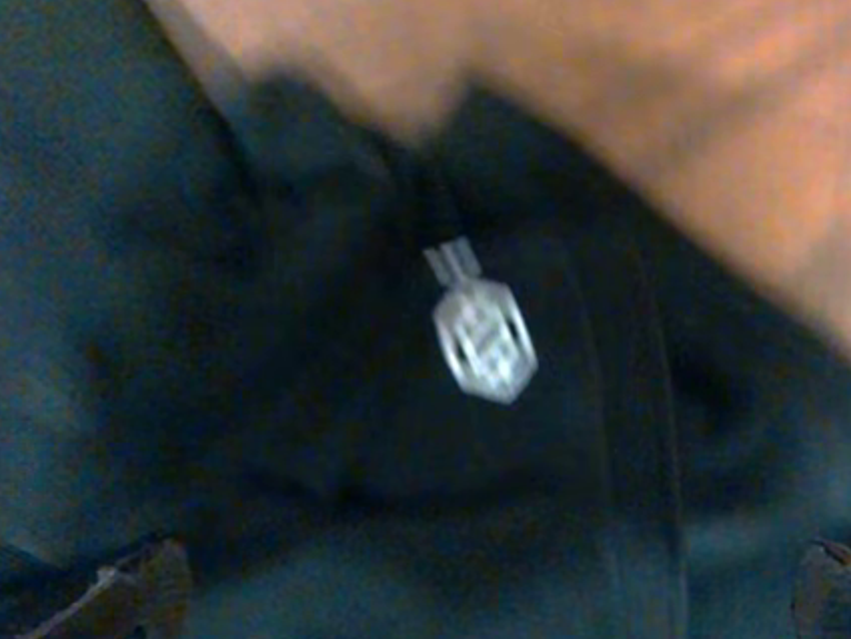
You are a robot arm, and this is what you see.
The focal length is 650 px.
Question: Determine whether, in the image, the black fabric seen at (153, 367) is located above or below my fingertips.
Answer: Above.

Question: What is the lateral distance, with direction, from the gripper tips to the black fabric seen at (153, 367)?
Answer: Left by 0.071 meters.

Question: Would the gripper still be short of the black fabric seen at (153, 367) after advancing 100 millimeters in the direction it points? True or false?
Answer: False.

